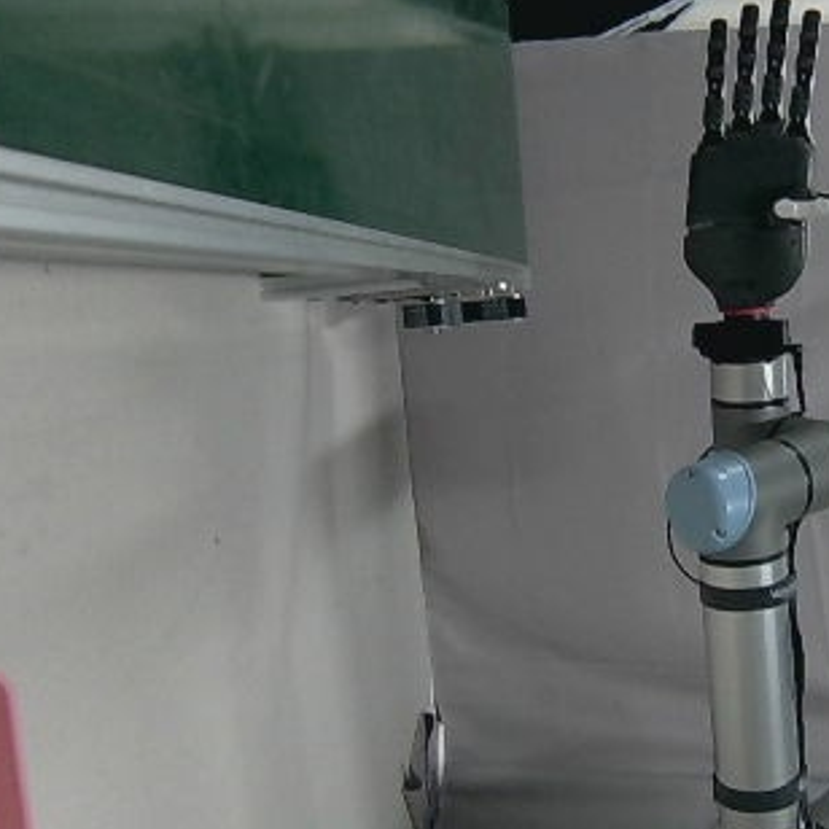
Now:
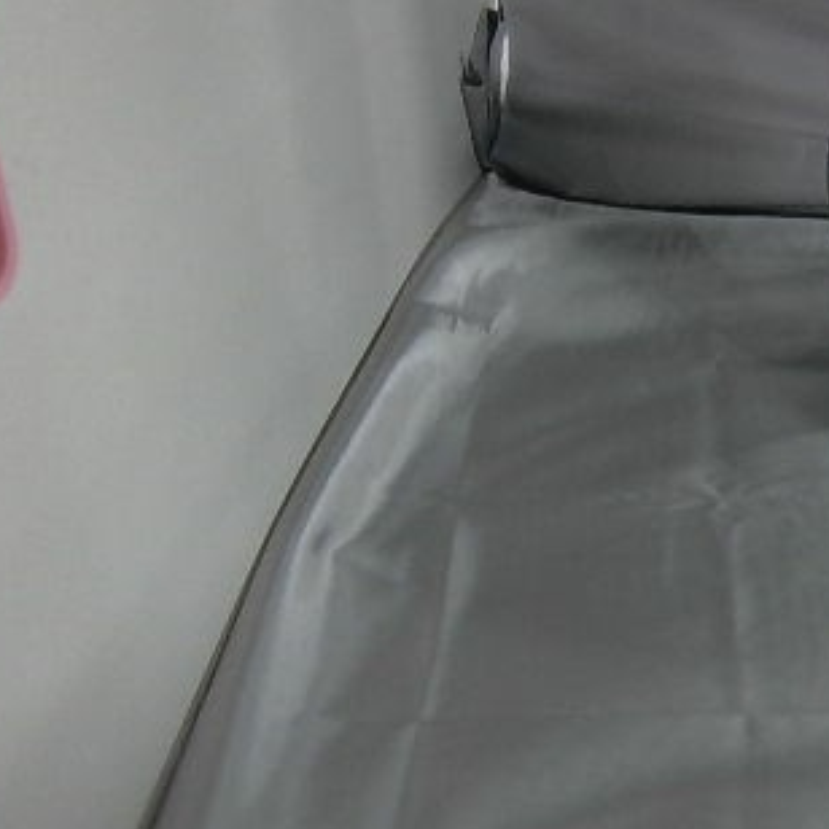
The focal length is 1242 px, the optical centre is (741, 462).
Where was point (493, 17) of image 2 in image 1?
[429, 719]
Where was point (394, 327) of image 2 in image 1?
out of view
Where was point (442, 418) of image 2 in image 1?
out of view
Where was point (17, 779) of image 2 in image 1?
out of view
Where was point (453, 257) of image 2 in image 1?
out of view
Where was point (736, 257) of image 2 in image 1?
out of view
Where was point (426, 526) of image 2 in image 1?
out of view
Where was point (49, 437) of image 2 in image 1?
out of view
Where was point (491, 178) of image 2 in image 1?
out of view
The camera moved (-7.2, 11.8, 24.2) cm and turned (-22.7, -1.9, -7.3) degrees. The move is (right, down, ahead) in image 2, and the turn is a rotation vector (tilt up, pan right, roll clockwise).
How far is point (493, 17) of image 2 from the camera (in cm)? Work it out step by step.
Match in image 1: (429, 719)
Lens distortion: small
Corrected for the turn = (429, 719) rotated by (22.7, 1.9, 7.3) degrees = (473, 182)
Disparity in y = 182 − 17 = 165 px
Pixels from centre = 182 − 462 = -280 px
Depth = (focal length × move down − pixels from centre × move ahead) / disparity = (1242 × 11.8 − (-280) × 24.2) / 165 = (14655.6 − (-6776)) / 165 = 21431.6 / 165 = 129.9 cm
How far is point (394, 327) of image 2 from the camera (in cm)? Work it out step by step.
Match in image 1: out of view, so can't triangulate
Depth ≈ 98.0 cm
